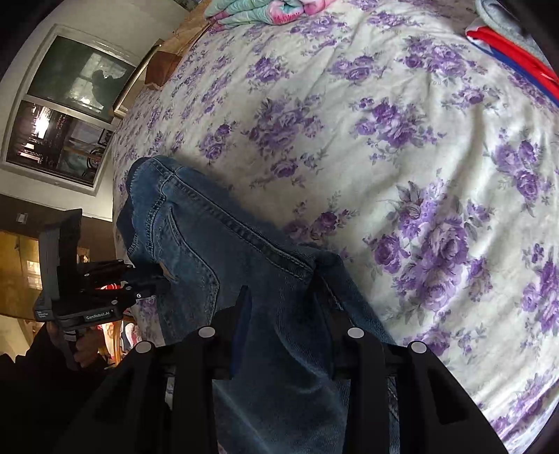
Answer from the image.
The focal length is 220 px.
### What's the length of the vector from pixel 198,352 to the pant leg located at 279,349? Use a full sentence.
As the crow flies, pixel 198,352 to the pant leg located at 279,349 is 64 millimetres.

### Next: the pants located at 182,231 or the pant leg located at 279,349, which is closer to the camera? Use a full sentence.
In the comparison between the pants located at 182,231 and the pant leg located at 279,349, the closer to the camera is the pant leg.

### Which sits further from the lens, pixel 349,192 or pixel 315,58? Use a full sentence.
Of pixel 315,58 and pixel 349,192, the one farther from the camera is pixel 315,58.

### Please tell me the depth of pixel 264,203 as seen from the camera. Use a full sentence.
The distance from the camera to pixel 264,203 comes out to 167 millimetres.

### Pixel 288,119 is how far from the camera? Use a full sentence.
The camera sees pixel 288,119 at a depth of 168 millimetres.

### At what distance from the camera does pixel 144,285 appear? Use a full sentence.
The estimated depth of pixel 144,285 from the camera is 192 millimetres.

